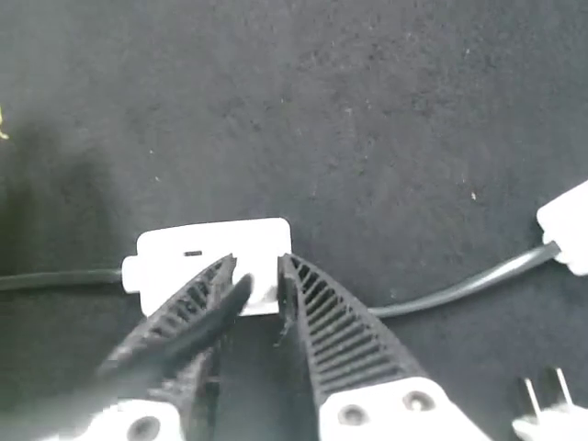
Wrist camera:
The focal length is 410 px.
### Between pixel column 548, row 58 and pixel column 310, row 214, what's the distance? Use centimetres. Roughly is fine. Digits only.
12

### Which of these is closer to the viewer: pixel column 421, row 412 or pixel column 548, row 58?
pixel column 421, row 412

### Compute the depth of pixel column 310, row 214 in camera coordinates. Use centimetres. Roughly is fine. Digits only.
16

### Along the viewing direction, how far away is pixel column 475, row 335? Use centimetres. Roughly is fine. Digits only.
16

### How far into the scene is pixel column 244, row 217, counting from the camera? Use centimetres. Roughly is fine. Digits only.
16

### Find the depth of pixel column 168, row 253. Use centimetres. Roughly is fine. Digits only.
14

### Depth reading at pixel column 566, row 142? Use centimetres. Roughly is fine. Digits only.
17

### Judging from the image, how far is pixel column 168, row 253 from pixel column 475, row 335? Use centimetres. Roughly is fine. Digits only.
12

